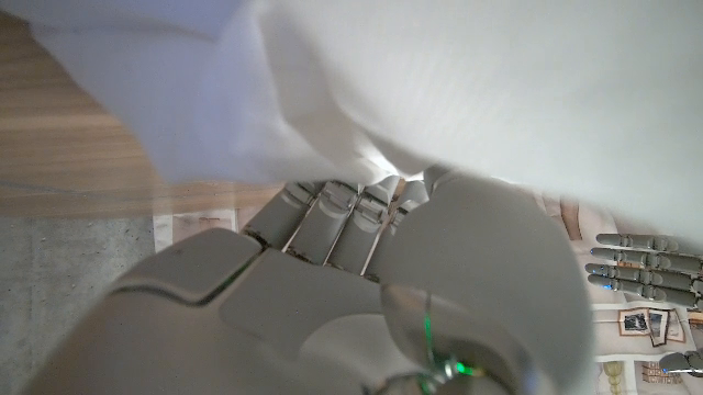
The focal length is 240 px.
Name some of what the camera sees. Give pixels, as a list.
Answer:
- cloth (439, 77)

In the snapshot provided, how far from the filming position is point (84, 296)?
50.6cm
